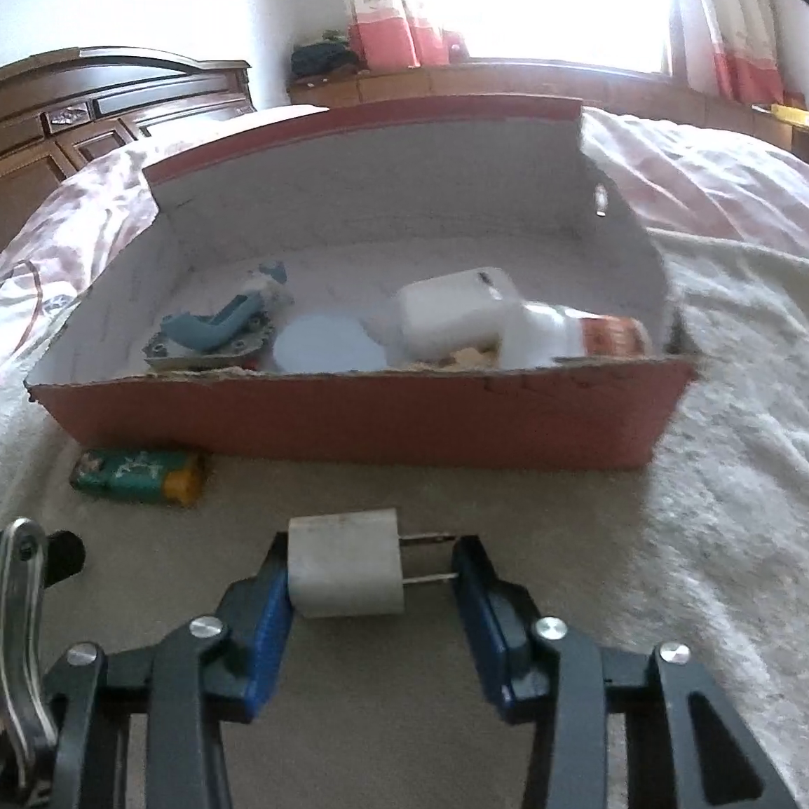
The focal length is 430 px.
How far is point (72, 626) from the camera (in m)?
0.134
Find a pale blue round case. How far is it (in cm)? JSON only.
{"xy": [325, 347], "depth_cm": 17.5}
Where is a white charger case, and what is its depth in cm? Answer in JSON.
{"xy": [458, 307], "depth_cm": 16.3}
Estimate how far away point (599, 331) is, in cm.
11.2
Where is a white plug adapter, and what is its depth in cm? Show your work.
Location: (346, 564)
Edges: (369, 511), (372, 615)
Apparent size = √((372 − 369)² + (615 − 511)²) = 104 px
Real size ≈ 2.7 cm
Distance = focal length × real size ÷ apparent size = 430 × 2.7 ÷ 104 = 11.2 cm
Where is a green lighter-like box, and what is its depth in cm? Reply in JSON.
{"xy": [139, 477], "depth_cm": 15.9}
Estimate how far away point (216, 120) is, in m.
1.243
